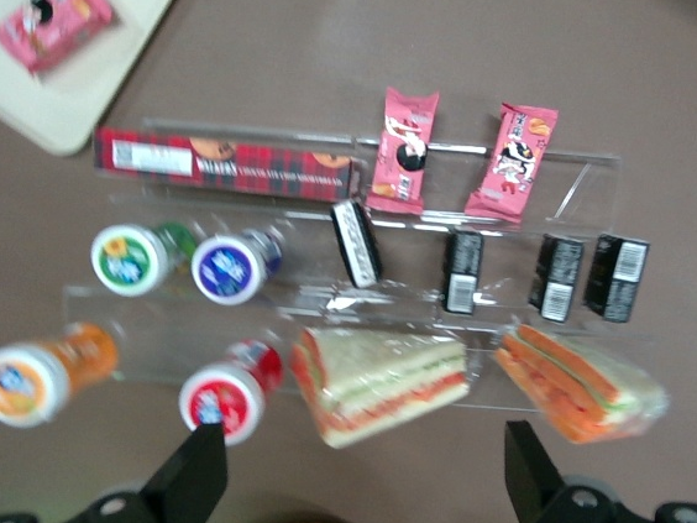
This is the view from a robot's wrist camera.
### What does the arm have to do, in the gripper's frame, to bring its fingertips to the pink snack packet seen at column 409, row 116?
18 mm to the right; 154 mm up; 331 mm forward

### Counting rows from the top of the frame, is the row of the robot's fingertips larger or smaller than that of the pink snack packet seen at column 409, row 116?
Larger

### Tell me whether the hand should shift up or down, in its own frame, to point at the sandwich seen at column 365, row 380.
Down

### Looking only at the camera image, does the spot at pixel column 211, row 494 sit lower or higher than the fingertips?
Lower

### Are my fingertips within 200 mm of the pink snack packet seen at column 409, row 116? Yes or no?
No

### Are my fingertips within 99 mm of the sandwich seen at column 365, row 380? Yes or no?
No

